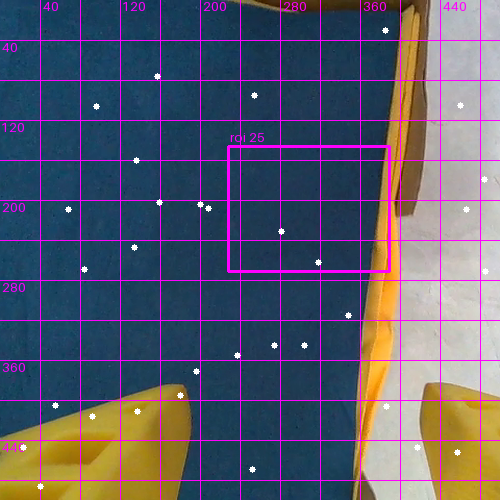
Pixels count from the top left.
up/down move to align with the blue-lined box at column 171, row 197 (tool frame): Up 3 cm
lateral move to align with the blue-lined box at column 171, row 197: Left 4 cm
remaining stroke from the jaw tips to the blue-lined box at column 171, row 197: 5 cm
